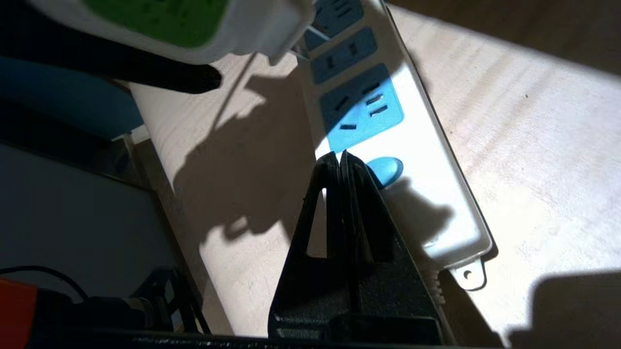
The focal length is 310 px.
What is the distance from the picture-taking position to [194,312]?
374 millimetres

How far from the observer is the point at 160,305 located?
0.39 m

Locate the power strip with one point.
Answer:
(388,146)

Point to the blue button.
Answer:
[388, 166]
